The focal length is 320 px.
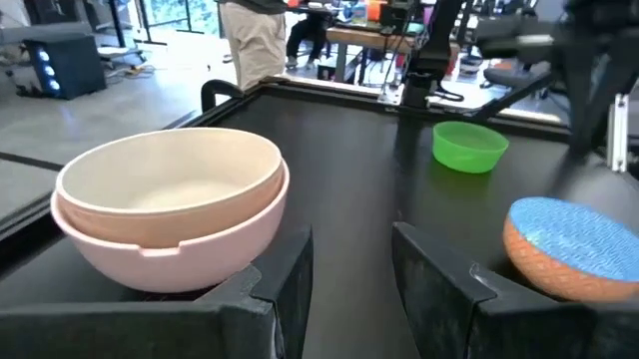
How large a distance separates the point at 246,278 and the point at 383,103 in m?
0.749

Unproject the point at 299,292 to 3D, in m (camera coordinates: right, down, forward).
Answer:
(-0.006, 0.027, 0.078)

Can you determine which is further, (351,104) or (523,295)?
(351,104)

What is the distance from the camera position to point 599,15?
0.246 m

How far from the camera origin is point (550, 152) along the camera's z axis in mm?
643

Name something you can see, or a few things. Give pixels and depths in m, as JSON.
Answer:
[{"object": "pink bowl", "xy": [190, 248], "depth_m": 0.214}]

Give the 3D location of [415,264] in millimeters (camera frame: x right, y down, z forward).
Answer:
(24, 22, 83)

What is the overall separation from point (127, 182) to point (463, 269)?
0.324 meters

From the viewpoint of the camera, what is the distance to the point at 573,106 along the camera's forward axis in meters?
0.264

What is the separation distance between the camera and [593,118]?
10.14 inches

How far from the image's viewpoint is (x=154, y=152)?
1.066 ft

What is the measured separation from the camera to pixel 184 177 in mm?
345

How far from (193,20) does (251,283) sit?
516.5 cm

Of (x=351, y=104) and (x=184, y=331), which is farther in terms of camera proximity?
(x=351, y=104)

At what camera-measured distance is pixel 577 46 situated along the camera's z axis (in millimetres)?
257

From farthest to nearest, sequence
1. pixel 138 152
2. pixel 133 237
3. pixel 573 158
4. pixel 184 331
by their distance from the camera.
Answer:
pixel 573 158 > pixel 138 152 > pixel 133 237 > pixel 184 331

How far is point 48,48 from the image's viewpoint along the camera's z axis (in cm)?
267.3

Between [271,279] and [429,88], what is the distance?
0.686 metres
